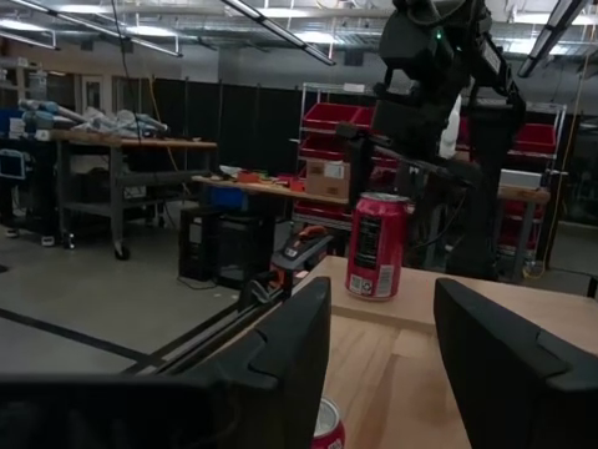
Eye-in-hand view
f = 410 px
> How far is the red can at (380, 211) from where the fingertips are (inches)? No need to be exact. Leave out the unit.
14
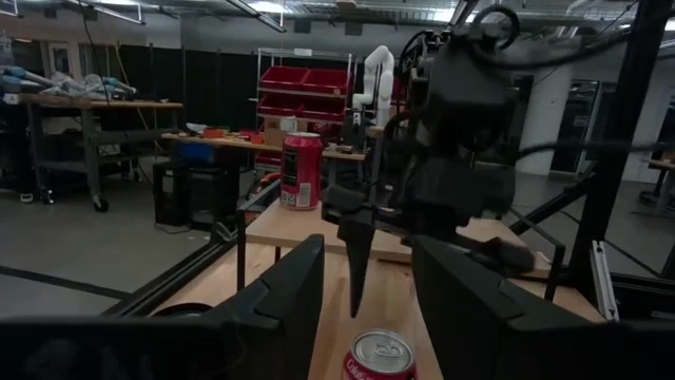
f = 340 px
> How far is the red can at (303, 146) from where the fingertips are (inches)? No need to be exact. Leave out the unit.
18
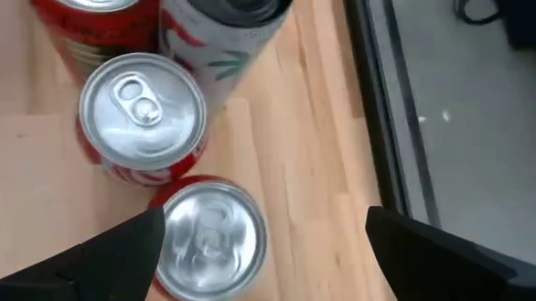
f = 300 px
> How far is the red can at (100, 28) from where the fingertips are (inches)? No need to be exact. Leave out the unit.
5
